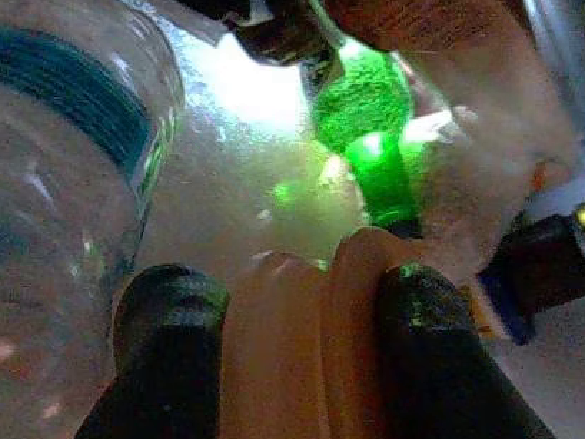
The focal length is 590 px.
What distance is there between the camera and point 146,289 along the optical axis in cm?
8.3

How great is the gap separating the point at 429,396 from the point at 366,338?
0.014m

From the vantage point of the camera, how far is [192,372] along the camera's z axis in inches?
2.54

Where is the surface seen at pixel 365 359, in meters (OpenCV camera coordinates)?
(0.010, 0.019, 0.077)

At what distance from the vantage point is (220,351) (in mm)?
71

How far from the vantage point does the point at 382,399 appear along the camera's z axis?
0.242 feet

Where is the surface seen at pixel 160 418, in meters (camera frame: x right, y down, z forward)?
(-0.014, 0.021, 0.059)

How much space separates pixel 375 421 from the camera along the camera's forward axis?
0.071 meters

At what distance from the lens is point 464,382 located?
6.8 centimetres

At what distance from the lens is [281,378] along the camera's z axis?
0.072 meters

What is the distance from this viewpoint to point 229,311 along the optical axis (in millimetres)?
76

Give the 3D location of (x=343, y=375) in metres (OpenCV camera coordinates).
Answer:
(0.007, 0.020, 0.074)

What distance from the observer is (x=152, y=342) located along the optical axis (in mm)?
70
